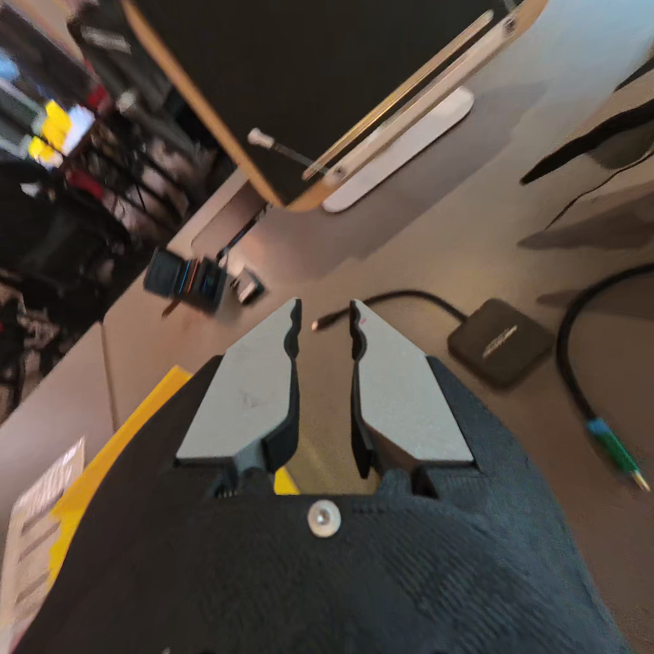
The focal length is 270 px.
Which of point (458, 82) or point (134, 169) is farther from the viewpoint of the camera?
point (134, 169)

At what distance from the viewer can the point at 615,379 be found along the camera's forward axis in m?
0.20

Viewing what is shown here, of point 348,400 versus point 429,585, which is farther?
point 348,400

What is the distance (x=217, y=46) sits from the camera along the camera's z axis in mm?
238

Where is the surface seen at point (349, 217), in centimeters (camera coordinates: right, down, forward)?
(3.1, -15.2, 38.0)

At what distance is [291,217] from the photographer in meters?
0.44

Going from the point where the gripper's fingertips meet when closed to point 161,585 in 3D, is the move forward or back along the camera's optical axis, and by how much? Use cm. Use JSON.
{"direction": "back", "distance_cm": 11.0}

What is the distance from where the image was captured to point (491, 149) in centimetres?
31.6

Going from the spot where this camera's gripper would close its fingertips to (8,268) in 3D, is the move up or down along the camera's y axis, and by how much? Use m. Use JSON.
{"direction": "up", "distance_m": 0.319}

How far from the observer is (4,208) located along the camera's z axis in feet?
4.51

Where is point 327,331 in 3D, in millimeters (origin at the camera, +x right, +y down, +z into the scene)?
(0, 6, 333)

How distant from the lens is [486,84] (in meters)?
0.35

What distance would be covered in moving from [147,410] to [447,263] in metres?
0.35

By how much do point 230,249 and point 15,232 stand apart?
6.004 ft

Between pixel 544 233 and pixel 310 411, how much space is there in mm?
294

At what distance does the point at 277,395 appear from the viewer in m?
0.08

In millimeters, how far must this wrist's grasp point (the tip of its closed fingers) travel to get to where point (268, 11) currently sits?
270

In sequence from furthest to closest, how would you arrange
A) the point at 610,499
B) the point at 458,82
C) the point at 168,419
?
the point at 458,82
the point at 610,499
the point at 168,419

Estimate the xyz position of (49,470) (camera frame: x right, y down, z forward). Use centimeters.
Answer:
(-50.3, 26.1, 49.8)

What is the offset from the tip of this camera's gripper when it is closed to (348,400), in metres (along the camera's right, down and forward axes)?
(0.024, 0.093, 0.140)

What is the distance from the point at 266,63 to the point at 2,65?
8.538 ft

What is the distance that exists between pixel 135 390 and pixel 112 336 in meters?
0.17

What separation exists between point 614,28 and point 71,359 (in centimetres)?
100.8

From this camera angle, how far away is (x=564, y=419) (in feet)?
0.69

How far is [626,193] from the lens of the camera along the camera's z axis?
0.17 m

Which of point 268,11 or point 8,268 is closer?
point 268,11

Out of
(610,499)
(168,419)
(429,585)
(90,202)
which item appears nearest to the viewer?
(429,585)
